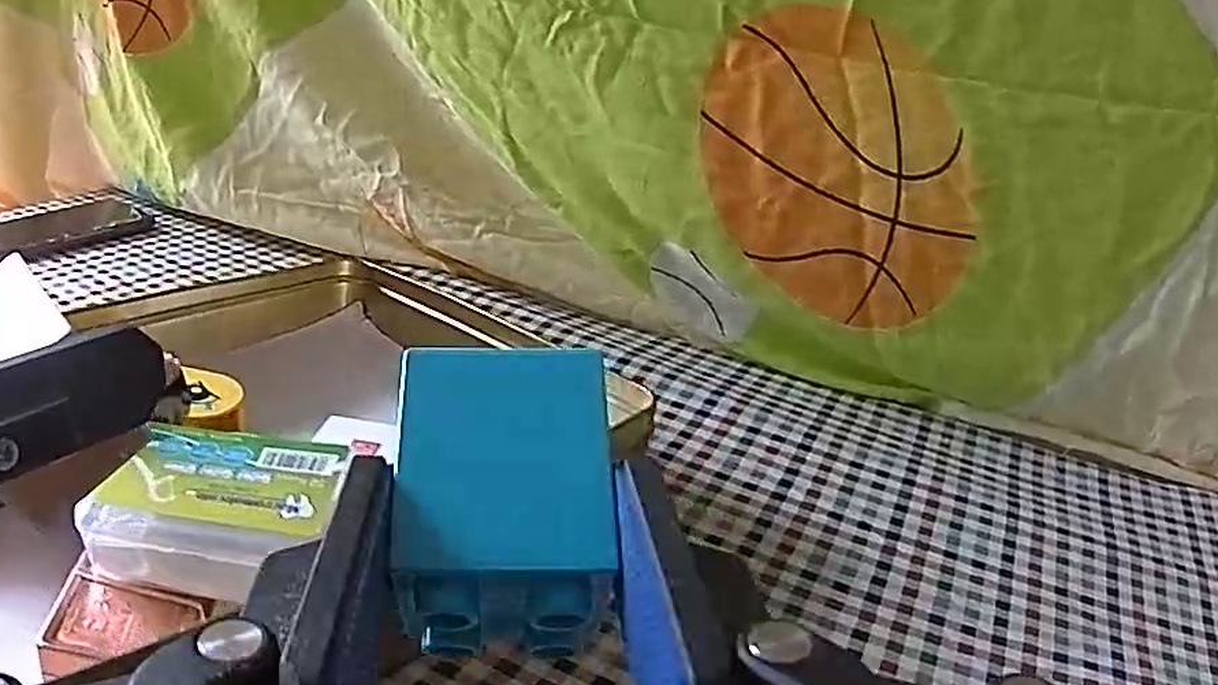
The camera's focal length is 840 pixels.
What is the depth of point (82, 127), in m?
0.667
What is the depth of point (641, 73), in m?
0.430
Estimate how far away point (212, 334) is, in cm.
38.0
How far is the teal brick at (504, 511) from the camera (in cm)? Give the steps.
True size ≈ 4.4 cm
Edges: (504, 347), (504, 643)
Size in pixels = 643 - 347 = 296 px
Depth = focal length * true size / size in pixels = 840 * 4.4 / 296 = 12.5 cm
